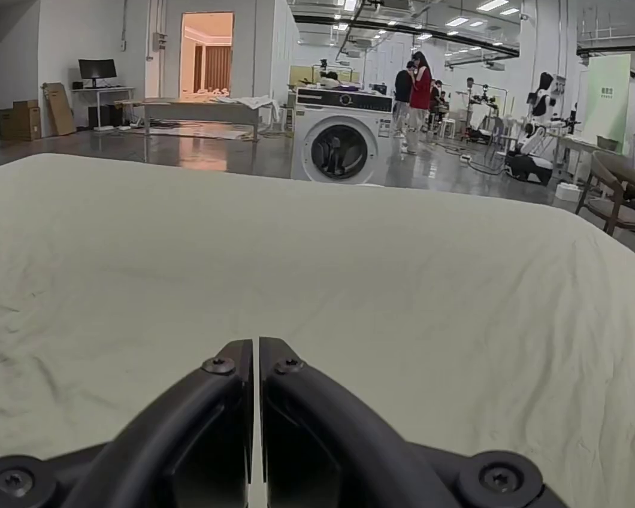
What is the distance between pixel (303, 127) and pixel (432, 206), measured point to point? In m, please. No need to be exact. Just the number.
1.3
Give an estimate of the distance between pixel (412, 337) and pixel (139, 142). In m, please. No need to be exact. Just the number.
4.9
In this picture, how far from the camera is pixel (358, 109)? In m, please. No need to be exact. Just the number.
1.9
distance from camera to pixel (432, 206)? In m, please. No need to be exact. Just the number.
0.9
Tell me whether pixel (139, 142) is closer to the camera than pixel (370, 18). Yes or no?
Yes.
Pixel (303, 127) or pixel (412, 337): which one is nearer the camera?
pixel (412, 337)
